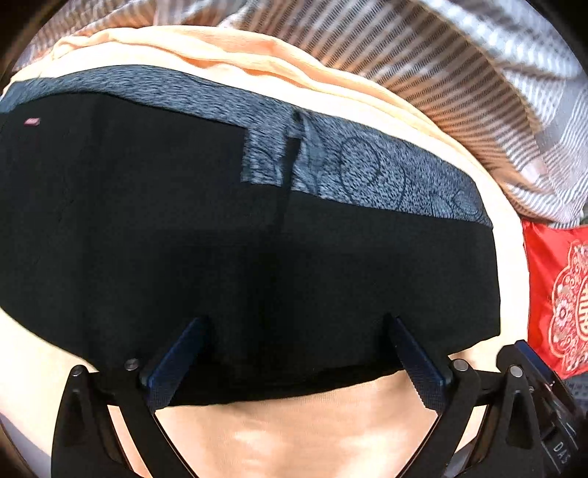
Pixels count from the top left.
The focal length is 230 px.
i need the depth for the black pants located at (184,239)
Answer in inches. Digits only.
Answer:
4.2
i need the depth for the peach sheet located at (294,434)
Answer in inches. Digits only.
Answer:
4.9
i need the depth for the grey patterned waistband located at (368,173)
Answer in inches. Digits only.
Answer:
5.0
